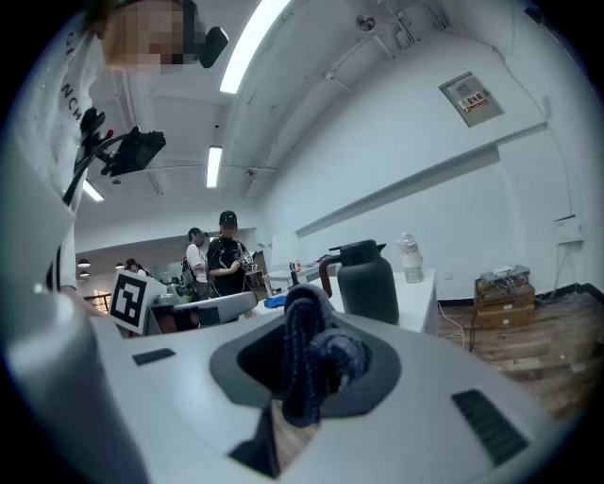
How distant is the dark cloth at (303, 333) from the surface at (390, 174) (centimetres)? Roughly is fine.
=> 185 cm
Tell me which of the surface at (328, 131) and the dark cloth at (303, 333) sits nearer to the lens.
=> The dark cloth at (303, 333)
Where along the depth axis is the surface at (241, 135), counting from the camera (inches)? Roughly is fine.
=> 88 in
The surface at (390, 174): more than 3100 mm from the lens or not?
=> No
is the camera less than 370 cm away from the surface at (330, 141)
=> Yes
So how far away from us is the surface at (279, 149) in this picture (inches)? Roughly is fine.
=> 105 in
